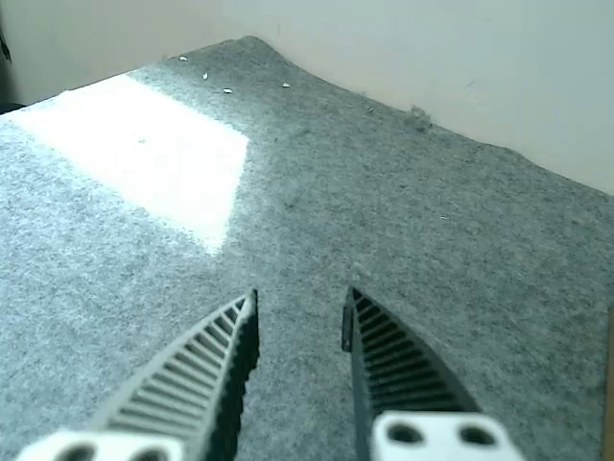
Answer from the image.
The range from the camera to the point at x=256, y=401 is 23.1 centimetres.
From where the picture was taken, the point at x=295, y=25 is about 56.9 centimetres away.
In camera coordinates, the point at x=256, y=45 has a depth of 60.8 centimetres.
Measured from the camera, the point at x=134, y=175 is 37.2 centimetres away.
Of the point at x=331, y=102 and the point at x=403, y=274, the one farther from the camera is the point at x=331, y=102.
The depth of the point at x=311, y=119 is 48.5 centimetres.
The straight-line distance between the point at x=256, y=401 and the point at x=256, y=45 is 51.8 centimetres.
